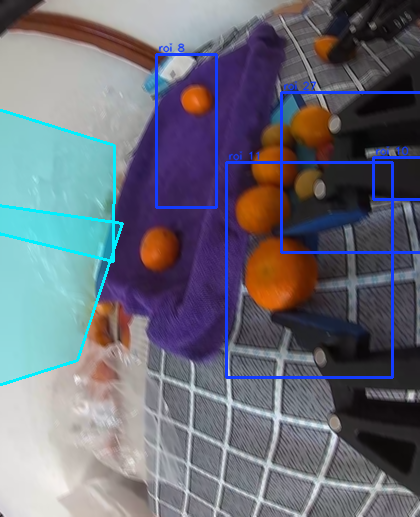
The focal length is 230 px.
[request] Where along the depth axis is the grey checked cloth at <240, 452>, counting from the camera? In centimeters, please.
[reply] roughly 11.7 cm
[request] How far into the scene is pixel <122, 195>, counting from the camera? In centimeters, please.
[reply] roughly 29.7 cm
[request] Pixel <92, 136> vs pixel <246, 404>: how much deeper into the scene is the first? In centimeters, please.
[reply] roughly 20.6 cm
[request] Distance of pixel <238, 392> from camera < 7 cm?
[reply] no
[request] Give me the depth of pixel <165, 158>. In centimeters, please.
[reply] roughly 29.3 cm
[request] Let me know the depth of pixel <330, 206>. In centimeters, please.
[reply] roughly 7.2 cm
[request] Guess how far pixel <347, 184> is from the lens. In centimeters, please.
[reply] roughly 6.1 cm
